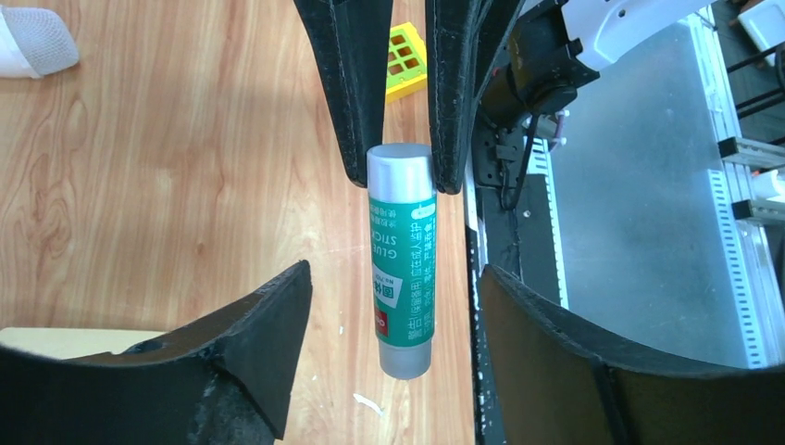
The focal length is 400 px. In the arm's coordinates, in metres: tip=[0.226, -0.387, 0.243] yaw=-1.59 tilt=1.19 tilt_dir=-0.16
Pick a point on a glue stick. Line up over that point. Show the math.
Glue stick: at (402, 190)
Where the gripper would land: (395, 273)
Error right in the image: about -0.016 m
Error up in the image: about 0.014 m
Image right, in the arm's axes = (cos(yaw), sin(yaw)) = (cos(-1.59), sin(-1.59)) = (-0.019, -1.000)
Image up, in the arm's axes = (-sin(yaw), cos(yaw)) = (1.000, -0.019)
Move = error right * image right + error up * image up = -0.016 * (-0.019, -1.000) + 0.014 * (1.000, -0.019) = (0.014, 0.016) m
New position = tip + move = (0.226, -0.387) + (0.014, 0.016) = (0.240, -0.371) m
Length of the move = sqrt(0.014^2 + 0.016^2) = 0.021 m
Lined up before the move (within 0.02 m)? 0.021 >= 0.02, so no
